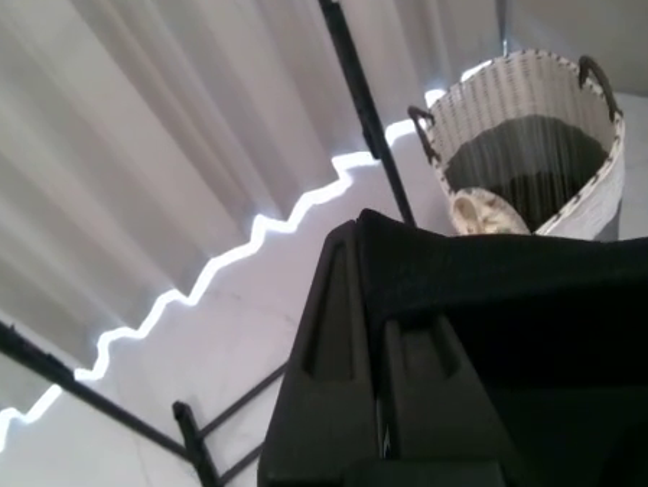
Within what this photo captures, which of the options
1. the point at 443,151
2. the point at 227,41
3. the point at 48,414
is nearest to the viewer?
the point at 443,151

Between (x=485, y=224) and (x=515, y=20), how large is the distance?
129.9cm

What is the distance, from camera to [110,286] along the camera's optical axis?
1.342m

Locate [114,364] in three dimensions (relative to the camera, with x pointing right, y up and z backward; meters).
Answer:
(-0.635, -0.370, -1.411)

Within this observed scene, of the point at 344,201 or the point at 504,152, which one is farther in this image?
the point at 344,201

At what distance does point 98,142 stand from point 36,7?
0.309 metres

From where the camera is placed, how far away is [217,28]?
1171 millimetres

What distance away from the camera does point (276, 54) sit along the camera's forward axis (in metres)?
1.277

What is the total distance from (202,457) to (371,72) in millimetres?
1191

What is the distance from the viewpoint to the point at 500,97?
1064mm

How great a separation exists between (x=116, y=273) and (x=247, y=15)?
794 millimetres

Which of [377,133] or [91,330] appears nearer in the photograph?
[377,133]

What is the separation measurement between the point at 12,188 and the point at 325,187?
0.883 m

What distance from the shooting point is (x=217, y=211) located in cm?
140.8

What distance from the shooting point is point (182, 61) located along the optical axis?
1.164 meters

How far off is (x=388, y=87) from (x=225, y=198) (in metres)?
0.646

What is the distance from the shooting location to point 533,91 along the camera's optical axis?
104.1 centimetres

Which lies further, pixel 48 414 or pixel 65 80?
pixel 48 414

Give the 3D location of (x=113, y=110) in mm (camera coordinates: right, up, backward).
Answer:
(-513, 324, -1137)

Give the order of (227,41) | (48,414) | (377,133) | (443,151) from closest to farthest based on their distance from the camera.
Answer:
1. (377,133)
2. (443,151)
3. (227,41)
4. (48,414)

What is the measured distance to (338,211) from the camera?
1.531 metres

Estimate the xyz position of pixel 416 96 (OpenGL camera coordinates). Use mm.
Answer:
(318, 503, -1611)

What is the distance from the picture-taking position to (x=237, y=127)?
131.6 centimetres
